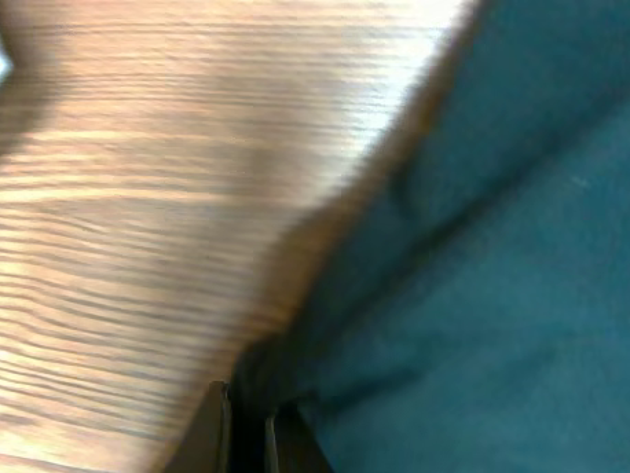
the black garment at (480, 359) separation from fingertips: 7.9 cm.
